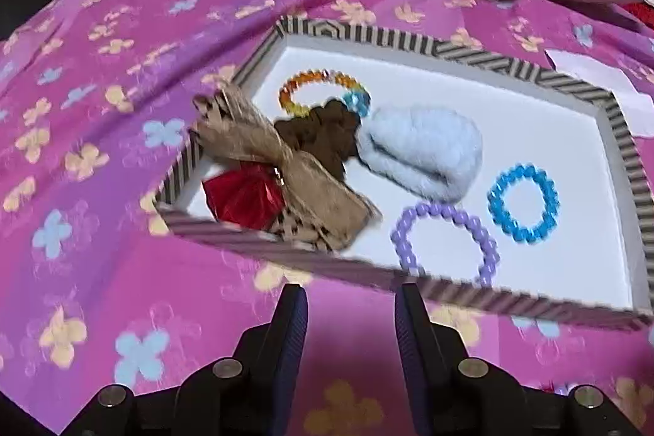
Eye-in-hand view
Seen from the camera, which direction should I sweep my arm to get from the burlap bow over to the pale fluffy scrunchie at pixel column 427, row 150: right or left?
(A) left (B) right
(B) right
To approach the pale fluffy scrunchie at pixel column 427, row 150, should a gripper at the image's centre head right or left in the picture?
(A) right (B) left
(A) right
